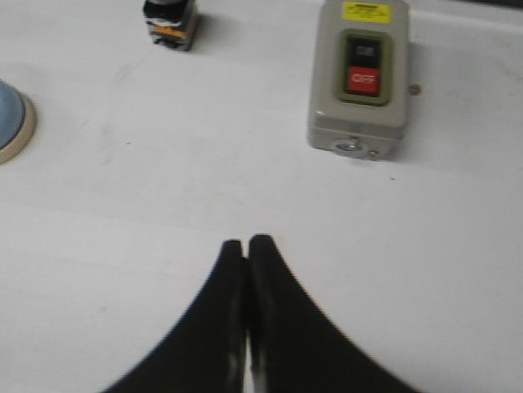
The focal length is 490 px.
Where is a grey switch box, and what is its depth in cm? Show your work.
Position in the image: (360, 82)
Edge pixels: (314, 71), (406, 81)
Size in the image = √((406 − 314)² + (81 − 71)²) = 93 px
Physical size ≈ 5.8 cm
Distance = focal length × physical size ÷ size in the image = 490 × 5.8 ÷ 93 = 30.6 cm
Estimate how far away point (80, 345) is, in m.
0.29
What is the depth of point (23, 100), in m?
0.34
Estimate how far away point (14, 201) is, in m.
0.33
